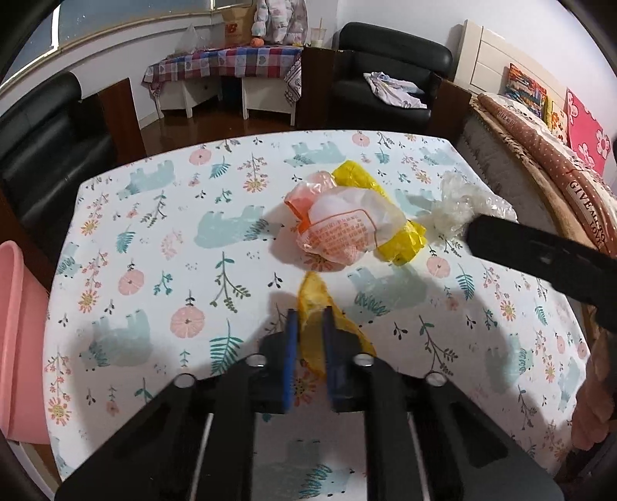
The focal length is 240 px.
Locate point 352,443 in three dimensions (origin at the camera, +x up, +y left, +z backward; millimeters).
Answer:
(-97, -22, -91)

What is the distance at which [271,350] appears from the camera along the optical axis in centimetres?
8.6

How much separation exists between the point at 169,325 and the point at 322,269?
0.345 ft

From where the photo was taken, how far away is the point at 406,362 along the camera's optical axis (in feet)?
0.396

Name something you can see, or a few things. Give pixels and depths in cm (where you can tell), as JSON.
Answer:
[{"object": "pink bucket", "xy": [18, 346]}, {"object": "cloth", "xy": [162, 246], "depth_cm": 15.4}, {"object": "orange-and-white printed bag", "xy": [339, 227], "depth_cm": 13.3}, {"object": "plaid cover", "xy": [223, 62], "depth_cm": 103.9}, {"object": "yellow wrapper", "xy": [401, 238], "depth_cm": 15.5}, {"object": "orange peel", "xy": [311, 297], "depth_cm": 12.7}]

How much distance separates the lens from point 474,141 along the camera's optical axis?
80.8cm

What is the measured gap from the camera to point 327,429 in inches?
3.79

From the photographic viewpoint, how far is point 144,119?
53.42 inches

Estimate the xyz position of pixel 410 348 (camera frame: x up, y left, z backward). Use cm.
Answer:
(-5.7, -6.1, -12.6)

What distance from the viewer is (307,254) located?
16.2cm

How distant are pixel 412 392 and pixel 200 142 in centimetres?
150.4

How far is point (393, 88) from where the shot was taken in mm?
968

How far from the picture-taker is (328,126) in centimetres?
122.2

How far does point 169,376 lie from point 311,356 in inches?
3.19

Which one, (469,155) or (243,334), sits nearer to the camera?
(243,334)

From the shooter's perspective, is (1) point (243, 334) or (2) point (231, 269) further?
(2) point (231, 269)

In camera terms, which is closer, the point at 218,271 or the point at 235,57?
the point at 218,271

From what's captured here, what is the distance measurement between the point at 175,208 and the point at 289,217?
100 millimetres
